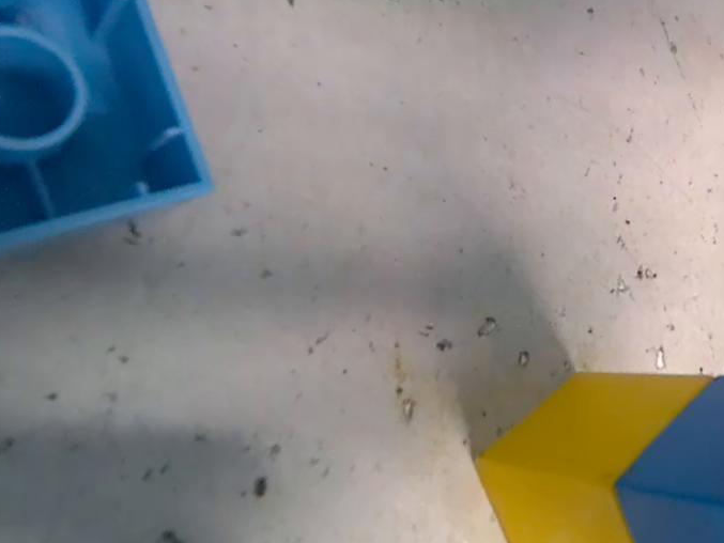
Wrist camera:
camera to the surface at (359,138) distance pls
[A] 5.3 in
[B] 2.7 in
A
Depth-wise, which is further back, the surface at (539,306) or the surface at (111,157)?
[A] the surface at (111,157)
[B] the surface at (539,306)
B
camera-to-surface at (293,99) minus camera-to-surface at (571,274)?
-1.0 in
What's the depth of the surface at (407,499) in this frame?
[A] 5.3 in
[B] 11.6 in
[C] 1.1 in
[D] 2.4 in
A
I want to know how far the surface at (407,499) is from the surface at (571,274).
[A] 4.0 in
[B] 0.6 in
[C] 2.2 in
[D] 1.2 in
C
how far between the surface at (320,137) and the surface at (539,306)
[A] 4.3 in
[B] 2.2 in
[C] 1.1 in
B
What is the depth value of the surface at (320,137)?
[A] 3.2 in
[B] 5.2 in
B
